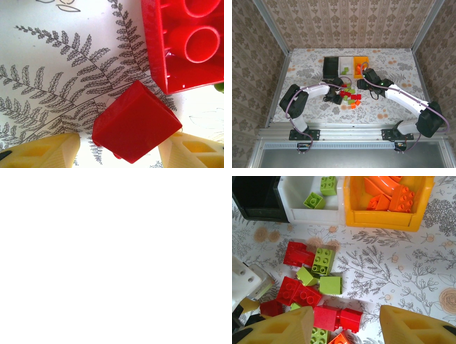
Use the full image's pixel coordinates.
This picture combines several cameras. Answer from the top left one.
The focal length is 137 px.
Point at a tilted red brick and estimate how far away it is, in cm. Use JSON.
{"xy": [134, 126], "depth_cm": 6.9}
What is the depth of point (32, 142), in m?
0.072
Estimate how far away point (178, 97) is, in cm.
8.2
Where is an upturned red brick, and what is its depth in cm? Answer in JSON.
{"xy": [188, 45], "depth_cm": 5.0}
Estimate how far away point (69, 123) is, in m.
0.087
